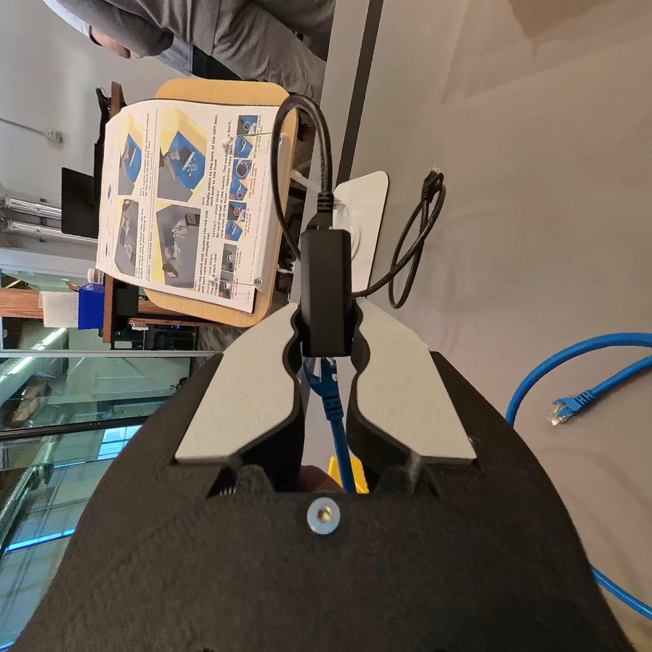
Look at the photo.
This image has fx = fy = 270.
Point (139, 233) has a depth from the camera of forty-five centimetres.
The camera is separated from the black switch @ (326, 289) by eleven centimetres.
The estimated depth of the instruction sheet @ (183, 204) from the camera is forty-two centimetres.
